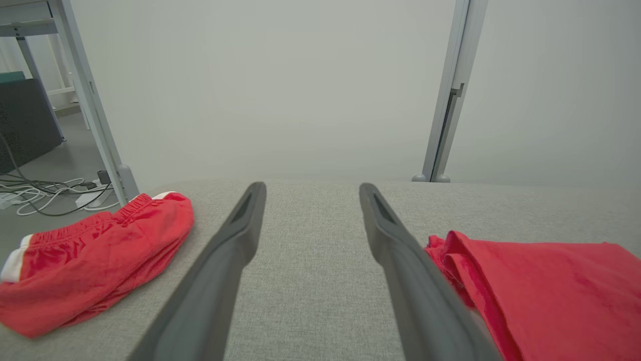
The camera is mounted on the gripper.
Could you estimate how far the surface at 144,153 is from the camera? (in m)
That's 0.770 meters.

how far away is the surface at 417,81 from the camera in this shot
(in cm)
Estimated at 61.4 centimeters.

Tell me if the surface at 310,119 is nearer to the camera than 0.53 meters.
No

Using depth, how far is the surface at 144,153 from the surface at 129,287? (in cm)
Best guess: 69.5 centimeters.

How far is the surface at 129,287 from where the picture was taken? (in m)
Roughly 0.220 meters.

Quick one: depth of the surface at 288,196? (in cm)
Depth: 39.2 centimeters.

